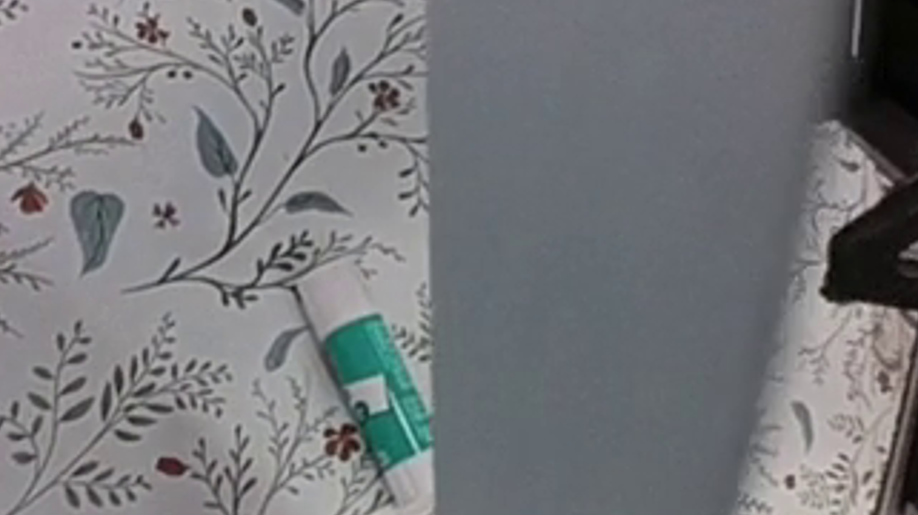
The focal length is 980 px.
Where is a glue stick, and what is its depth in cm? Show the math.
Pixel: (353, 339)
Edges: (346, 398), (408, 369)
Apparent span = sqrt((408 - 346)**2 + (398 - 369)**2) = 68 px
Actual span ~ 2.4 cm
Depth = focal length * actual span / apparent span = 980 * 2.4 / 68 = 34.6 cm
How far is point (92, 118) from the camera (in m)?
0.341
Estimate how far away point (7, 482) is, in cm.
27.2
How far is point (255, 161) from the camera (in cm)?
37.0
